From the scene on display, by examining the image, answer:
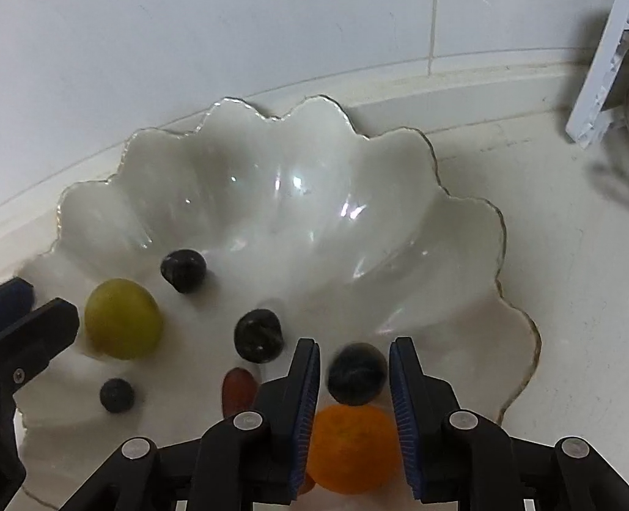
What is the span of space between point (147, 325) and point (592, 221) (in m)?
0.31

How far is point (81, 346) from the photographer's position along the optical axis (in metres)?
0.21

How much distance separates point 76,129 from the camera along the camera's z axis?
0.718 ft

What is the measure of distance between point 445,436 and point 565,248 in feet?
0.69

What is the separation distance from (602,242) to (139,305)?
0.31 metres

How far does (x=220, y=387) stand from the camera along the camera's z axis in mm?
203

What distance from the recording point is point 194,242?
0.25 meters

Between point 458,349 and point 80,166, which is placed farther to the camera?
point 80,166

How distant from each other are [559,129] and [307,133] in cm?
23.2

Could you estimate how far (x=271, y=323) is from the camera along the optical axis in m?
0.20

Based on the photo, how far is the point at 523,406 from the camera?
176 mm

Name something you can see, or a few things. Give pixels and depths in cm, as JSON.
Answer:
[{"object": "dark berry", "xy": [356, 373], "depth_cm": 11.6}]

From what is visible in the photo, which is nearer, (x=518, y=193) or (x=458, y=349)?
(x=458, y=349)

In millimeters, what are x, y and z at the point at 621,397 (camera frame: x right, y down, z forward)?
(186, 90, 162)

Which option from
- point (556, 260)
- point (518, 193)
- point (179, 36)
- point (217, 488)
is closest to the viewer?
point (217, 488)

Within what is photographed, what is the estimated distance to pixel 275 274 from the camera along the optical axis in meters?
0.23

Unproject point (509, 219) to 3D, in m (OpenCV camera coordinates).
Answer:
(0.135, -0.025, 0.236)

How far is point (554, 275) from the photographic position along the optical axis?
0.692 ft
